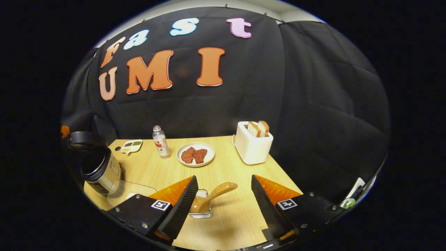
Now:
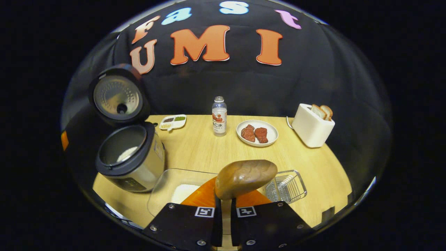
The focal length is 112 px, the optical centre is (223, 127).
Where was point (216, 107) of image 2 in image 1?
[156, 135]
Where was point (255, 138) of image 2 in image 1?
[192, 160]
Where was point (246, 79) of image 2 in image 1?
[189, 103]
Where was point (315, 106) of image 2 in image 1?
[250, 124]
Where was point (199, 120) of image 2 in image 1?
[151, 144]
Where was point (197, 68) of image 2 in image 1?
[147, 96]
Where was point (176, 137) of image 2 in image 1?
[132, 159]
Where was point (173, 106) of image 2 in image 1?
[133, 130]
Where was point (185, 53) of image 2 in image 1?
[137, 83]
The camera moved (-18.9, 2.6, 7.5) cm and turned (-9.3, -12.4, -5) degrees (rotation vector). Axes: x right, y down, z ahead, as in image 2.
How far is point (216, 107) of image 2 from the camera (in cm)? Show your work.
In image 1: (156, 135)
Lens distortion: too large to triangulate
Depth by eye ≈ 44.6 cm
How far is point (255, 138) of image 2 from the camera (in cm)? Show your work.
In image 1: (192, 160)
Lens distortion: too large to triangulate
Depth by eye ≈ 48.2 cm
